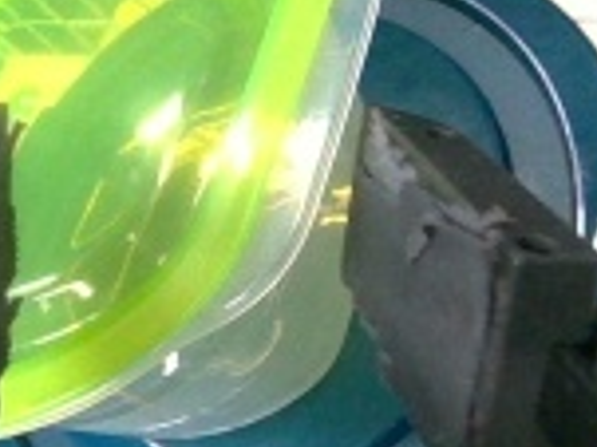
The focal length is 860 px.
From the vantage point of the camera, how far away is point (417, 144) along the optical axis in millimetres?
95

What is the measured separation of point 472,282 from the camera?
80mm

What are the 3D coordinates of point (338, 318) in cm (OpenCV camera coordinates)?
(0.6, 1.6, 15.6)

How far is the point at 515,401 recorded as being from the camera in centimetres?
8.2

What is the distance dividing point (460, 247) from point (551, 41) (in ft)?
0.336

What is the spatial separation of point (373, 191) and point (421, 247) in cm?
1.3

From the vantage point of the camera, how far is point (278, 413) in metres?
0.157

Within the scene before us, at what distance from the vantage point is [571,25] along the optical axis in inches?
6.79

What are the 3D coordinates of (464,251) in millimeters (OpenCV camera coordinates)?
(14, 2, 82)

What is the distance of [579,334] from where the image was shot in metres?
0.080

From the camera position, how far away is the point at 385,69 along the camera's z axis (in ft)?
0.604

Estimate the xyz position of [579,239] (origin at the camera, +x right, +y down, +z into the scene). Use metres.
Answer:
(0.023, 0.001, 0.080)

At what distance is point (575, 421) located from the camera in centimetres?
7.8

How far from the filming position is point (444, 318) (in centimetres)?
8.6

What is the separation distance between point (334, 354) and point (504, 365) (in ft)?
0.254
